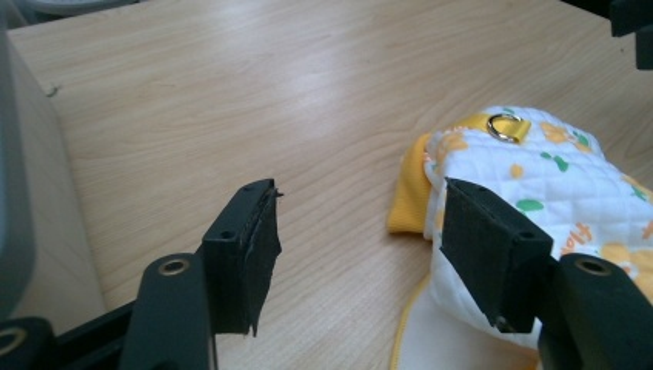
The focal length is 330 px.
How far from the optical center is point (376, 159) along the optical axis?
24.3 cm

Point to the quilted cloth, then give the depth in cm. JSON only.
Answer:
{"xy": [569, 185], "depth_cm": 14.9}

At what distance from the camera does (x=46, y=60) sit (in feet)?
1.019

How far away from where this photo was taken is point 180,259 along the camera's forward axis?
2.71 inches

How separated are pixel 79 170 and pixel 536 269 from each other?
26.8 centimetres

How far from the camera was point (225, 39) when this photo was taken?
344 mm

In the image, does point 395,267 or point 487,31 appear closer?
point 395,267

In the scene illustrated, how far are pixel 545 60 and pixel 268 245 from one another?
1.215 feet

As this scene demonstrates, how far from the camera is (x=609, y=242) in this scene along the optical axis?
14.4 centimetres

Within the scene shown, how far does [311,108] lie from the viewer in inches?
10.92

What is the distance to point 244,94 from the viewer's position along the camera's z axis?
287 millimetres

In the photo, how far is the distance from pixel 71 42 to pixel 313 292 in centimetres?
35.4

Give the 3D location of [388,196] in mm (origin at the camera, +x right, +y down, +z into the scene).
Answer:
(43, 8, 222)

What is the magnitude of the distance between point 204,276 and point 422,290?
14.5 centimetres

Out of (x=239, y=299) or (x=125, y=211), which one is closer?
(x=239, y=299)

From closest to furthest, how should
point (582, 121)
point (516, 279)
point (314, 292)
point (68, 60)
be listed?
point (516, 279), point (314, 292), point (582, 121), point (68, 60)

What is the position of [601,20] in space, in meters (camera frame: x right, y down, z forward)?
(0.330, -0.195, 0.395)

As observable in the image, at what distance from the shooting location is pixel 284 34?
353 millimetres
